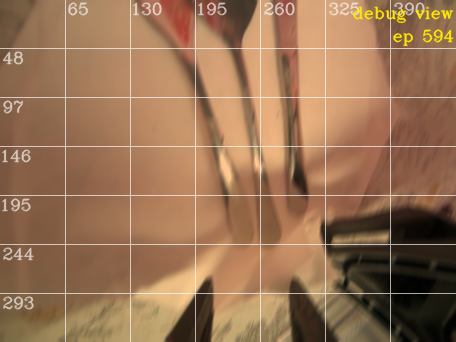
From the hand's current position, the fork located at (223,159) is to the left.
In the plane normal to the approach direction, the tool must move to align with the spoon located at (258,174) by 0 cm to the right and 4 cm up.
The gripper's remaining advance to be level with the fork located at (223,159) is 3 cm.
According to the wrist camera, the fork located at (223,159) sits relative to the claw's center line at 5 cm up.
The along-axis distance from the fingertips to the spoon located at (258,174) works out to 4 cm.
